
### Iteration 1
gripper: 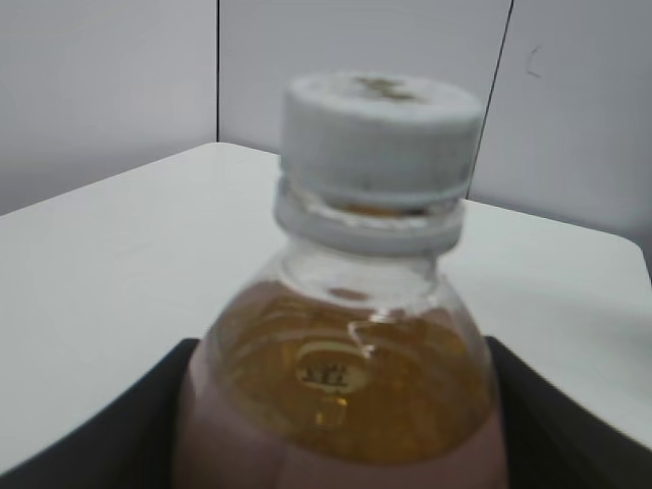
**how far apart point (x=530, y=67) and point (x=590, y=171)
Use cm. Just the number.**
13.1

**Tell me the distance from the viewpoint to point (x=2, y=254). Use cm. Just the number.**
40.9

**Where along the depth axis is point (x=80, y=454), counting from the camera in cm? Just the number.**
7.4

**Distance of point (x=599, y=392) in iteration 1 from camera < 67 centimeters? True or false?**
True

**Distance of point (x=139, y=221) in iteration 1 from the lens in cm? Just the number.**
49.0


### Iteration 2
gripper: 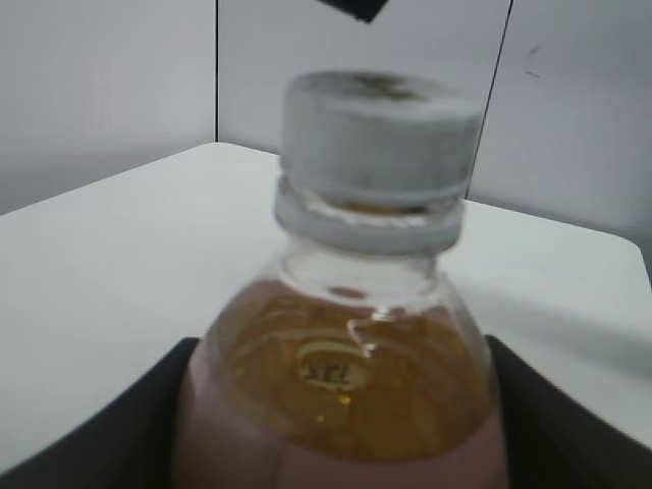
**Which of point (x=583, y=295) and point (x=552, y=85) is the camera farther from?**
point (x=552, y=85)

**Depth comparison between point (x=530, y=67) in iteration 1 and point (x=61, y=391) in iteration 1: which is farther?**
point (x=530, y=67) in iteration 1


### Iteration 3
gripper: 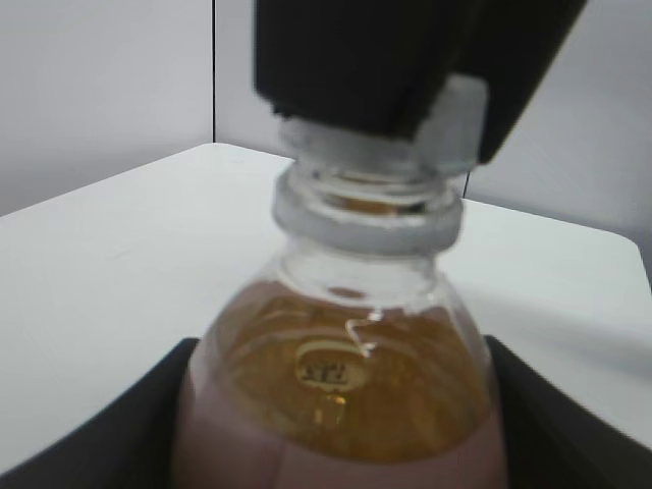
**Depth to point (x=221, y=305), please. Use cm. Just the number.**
37.5

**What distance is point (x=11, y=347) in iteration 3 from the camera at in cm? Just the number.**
31.4

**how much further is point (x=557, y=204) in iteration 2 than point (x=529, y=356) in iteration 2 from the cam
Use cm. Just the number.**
23.5

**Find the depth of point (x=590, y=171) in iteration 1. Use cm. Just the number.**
55.3

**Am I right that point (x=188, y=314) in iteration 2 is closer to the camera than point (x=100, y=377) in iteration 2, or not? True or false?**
False

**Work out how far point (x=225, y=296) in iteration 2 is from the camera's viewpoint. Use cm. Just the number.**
38.6

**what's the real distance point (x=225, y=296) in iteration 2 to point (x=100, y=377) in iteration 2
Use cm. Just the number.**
11.0

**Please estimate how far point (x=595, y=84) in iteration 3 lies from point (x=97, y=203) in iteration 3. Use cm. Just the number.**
52.9

